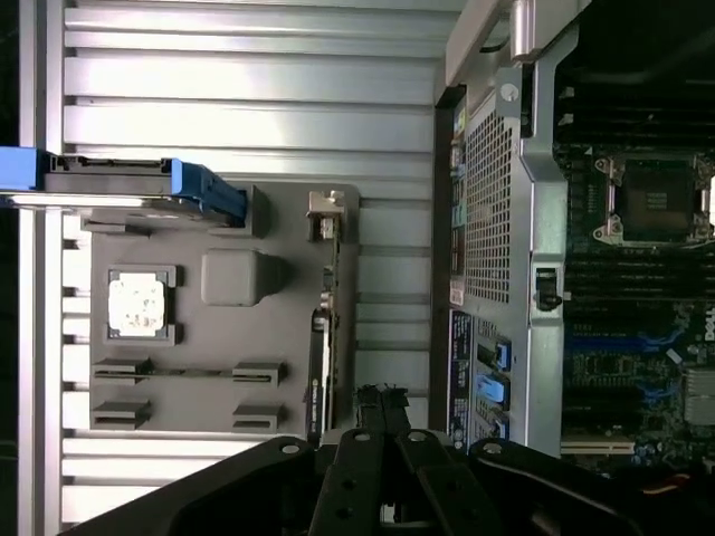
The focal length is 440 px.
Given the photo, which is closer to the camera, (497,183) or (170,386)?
(497,183)

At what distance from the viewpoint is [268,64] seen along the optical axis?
36.4 cm

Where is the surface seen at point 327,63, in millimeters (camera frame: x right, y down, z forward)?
(-24, -176, 365)

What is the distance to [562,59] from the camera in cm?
21.5

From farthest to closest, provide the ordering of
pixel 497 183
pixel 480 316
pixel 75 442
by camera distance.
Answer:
pixel 75 442, pixel 480 316, pixel 497 183

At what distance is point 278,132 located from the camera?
366mm

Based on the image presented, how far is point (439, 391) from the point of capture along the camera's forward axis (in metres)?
0.355

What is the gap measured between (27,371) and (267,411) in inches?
8.21

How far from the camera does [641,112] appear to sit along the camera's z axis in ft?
1.146

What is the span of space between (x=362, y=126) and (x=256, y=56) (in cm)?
10.6

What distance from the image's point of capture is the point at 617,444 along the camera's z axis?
0.346 m

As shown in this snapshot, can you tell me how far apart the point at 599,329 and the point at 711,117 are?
0.631 ft

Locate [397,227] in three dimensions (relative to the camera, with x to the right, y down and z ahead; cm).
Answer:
(3.4, -3.9, 36.9)

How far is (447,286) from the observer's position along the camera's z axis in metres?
0.353

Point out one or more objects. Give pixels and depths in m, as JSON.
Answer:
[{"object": "gpu", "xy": [324, 335], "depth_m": 0.288}]

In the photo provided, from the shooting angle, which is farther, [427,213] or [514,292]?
[427,213]

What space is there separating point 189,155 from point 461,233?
232 millimetres

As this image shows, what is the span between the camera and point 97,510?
372 mm
